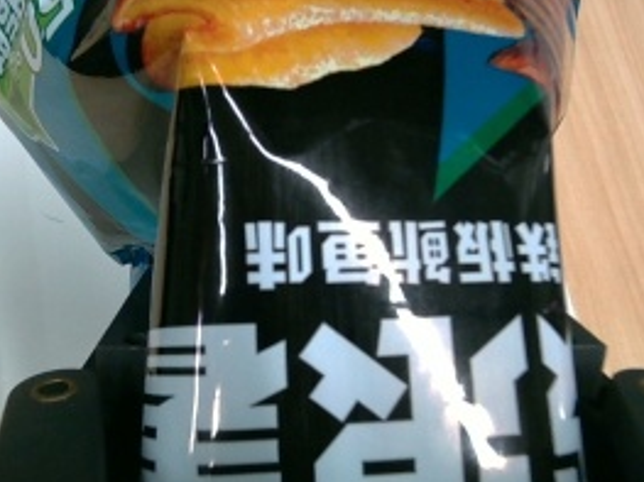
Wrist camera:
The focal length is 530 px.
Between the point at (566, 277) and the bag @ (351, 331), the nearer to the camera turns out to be the bag @ (351, 331).
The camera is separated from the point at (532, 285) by 7 cm.
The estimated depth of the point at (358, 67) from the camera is 6 cm.
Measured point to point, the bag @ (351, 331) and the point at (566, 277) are 27 cm apart.
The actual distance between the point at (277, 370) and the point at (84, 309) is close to 17 cm.
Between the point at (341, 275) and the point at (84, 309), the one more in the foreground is the point at (341, 275).
